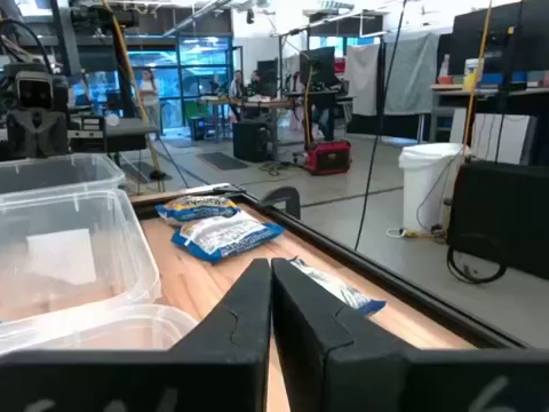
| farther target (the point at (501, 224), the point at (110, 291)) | the point at (501, 224) |
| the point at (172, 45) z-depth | 5.49m |
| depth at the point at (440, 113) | 5.16m |
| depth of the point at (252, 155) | 5.51m |
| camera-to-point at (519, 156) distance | 2.76m |
